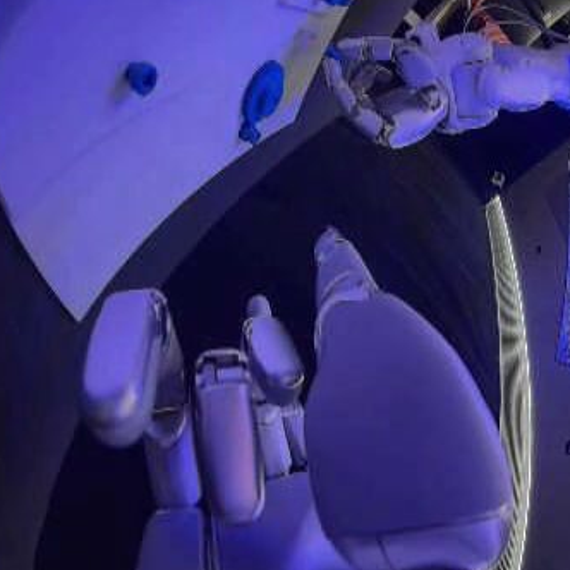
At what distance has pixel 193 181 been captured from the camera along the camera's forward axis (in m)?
0.245

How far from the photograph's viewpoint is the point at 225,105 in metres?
0.208

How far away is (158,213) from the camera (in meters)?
0.216

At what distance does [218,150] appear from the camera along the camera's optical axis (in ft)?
0.826

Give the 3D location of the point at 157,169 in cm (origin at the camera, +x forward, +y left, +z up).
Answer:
(18.0, 11.0, 8.1)

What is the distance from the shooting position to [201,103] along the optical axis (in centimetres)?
17.8

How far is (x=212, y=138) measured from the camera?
0.225 meters

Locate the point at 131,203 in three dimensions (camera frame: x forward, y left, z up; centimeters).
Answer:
(17.0, 12.7, 5.7)

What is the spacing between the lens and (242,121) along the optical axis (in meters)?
0.255

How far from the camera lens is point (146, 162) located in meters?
0.162

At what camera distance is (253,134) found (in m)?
0.266

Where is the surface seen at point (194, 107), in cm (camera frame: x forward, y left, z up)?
(17.3, 7.9, 12.0)
